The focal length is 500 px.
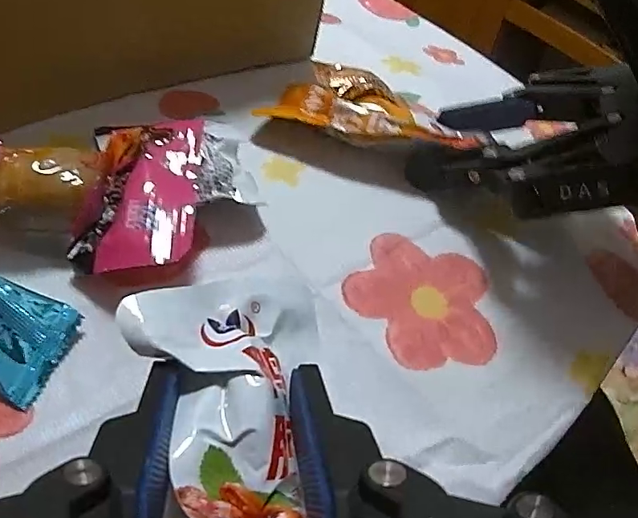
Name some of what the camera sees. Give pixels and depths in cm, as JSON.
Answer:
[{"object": "pink packs", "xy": [140, 210], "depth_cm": 15.7}, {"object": "flowered worktop", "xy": [485, 443], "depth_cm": 15.5}, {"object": "blue wrapper", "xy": [3, 330], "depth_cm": 13.1}, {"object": "cardboard box", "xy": [51, 2], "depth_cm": 17.9}]

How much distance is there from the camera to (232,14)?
0.251 m

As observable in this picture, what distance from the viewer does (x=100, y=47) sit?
215 millimetres

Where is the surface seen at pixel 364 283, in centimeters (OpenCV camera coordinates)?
(1.8, 1.0, 19.3)

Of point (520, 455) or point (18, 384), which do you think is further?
point (520, 455)

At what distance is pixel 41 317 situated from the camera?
0.139 metres

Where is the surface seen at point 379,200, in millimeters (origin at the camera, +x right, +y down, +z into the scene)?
(29, -27, 230)

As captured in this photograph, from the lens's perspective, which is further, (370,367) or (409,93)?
(409,93)

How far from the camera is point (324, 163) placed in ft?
0.791

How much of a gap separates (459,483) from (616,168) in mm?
126

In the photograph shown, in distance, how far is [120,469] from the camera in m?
0.075

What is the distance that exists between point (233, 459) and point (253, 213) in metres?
0.122

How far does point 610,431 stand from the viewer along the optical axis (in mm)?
256

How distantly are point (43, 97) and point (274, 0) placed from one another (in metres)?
0.144

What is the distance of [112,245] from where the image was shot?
15.2 cm

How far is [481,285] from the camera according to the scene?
8.10 inches

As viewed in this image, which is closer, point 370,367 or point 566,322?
point 370,367

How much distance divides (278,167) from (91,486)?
183mm
